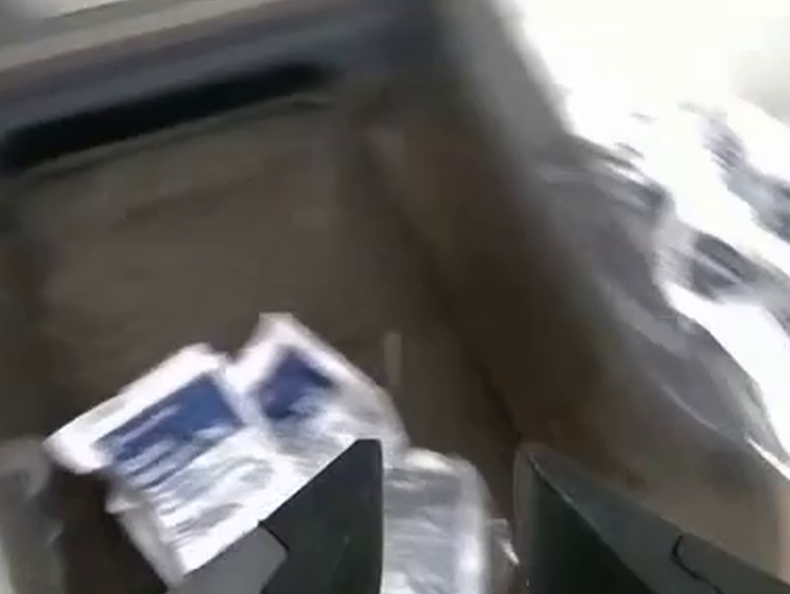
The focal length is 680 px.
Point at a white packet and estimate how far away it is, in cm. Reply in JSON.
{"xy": [176, 436], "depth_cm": 17.4}
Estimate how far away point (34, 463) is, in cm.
15.4
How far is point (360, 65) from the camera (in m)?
0.21
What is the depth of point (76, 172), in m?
0.20
